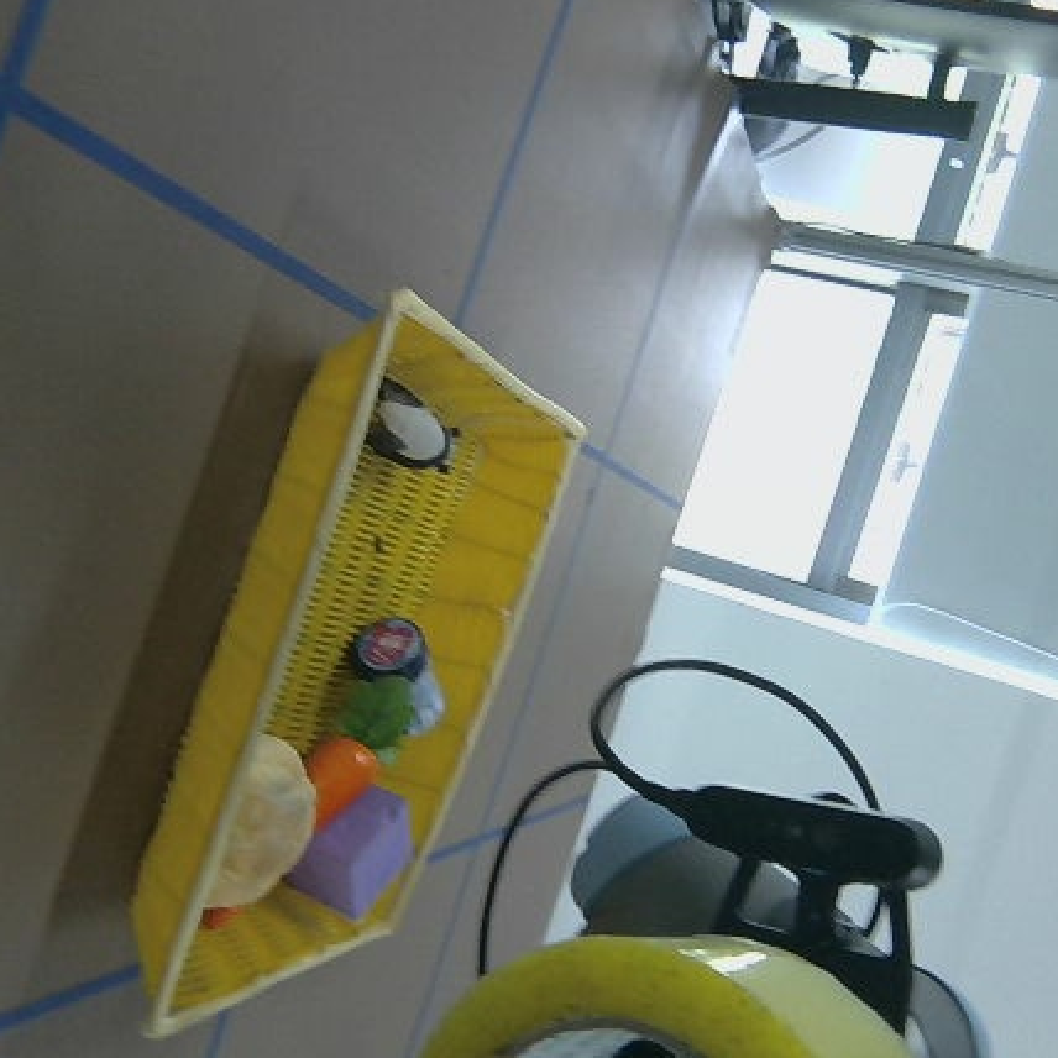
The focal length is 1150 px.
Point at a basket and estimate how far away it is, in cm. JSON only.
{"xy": [367, 537], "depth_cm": 78.9}
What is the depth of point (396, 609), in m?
0.849
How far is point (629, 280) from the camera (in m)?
1.214
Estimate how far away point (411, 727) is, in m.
0.820
